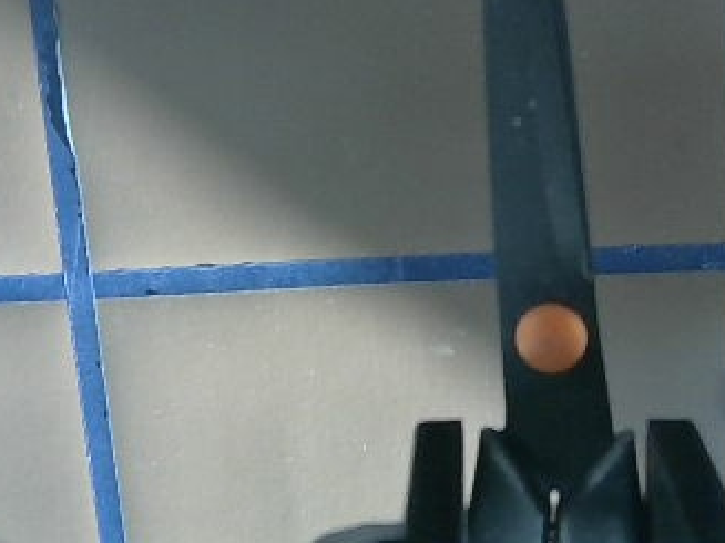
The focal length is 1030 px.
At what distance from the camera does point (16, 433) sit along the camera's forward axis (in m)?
0.392

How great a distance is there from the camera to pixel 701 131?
0.326 metres

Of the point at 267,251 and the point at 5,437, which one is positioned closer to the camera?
the point at 267,251

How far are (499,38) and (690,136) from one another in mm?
203

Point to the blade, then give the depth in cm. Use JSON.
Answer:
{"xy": [535, 140], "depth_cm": 14.4}

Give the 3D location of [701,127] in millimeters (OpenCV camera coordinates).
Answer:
(111, -47, 326)

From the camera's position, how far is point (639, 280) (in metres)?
0.341

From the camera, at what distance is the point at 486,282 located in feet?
1.142

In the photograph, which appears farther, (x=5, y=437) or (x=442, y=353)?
(x=5, y=437)

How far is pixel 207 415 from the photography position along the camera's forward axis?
36.6cm

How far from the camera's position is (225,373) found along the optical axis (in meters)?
0.363

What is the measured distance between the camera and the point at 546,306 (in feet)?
0.474

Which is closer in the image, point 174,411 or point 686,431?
point 686,431

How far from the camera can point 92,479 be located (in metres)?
0.389

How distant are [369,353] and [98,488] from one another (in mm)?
115

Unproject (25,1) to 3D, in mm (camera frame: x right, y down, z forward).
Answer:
(-114, -93, 361)

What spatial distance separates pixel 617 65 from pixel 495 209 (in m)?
0.197

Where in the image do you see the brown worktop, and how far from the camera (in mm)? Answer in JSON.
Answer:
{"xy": [269, 27], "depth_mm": 340}

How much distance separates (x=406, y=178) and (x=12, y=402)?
16.8 centimetres
